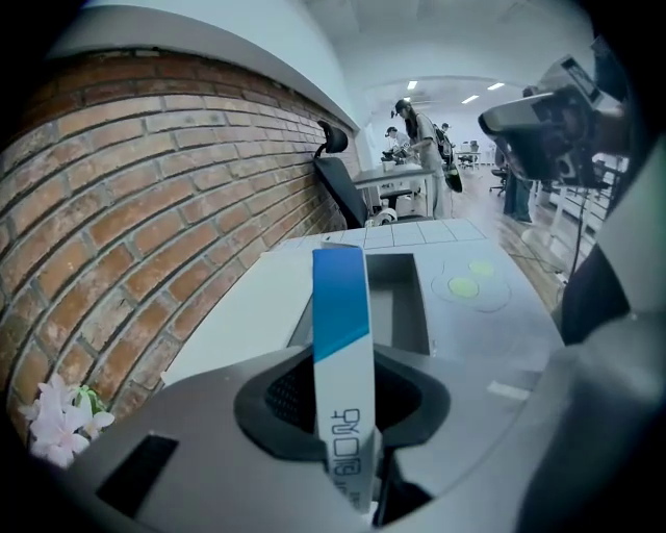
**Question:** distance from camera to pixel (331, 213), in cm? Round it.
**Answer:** Approximately 103 centimetres.

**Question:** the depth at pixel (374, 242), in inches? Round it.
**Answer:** Approximately 15 inches.

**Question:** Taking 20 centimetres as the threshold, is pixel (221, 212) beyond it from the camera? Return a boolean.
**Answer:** True

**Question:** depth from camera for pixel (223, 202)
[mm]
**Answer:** Approximately 345 millimetres.

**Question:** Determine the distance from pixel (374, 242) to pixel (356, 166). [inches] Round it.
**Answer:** Approximately 84 inches.

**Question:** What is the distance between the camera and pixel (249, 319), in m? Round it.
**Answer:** Approximately 0.17 metres.

